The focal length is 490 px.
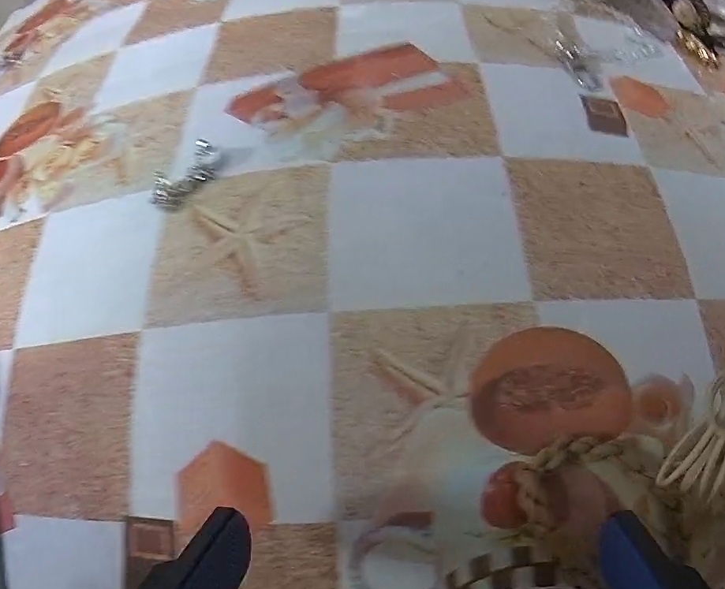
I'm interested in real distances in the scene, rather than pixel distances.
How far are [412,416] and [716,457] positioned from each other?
98 millimetres

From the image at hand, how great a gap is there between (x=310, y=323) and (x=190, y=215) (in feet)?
0.227

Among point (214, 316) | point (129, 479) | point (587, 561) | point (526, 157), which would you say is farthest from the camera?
point (526, 157)

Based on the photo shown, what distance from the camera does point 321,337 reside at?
151 millimetres

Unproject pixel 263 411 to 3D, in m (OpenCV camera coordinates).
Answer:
(-0.030, 0.035, 0.142)

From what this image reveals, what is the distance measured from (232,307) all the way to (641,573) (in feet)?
0.459

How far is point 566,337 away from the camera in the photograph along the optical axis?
0.146 m

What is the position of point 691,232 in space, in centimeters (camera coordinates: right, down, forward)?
(13.0, -3.1, 16.3)

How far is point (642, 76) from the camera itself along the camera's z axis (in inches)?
8.24

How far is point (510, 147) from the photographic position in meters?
0.184

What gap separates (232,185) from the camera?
0.184 meters

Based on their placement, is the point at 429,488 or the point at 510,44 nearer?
the point at 429,488

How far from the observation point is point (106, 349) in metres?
0.156

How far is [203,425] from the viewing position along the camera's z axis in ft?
0.463

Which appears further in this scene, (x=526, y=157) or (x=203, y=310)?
(x=526, y=157)

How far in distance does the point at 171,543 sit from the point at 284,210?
0.119 m

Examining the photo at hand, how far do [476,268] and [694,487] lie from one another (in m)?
0.103

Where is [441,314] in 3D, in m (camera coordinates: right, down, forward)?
(0.025, 0.006, 0.152)

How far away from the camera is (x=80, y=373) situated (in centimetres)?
15.3

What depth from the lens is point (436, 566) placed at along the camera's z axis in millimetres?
117

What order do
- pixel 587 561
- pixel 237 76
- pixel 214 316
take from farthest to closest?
1. pixel 237 76
2. pixel 214 316
3. pixel 587 561

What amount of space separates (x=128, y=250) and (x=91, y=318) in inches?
1.16

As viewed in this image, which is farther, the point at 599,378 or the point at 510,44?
the point at 510,44
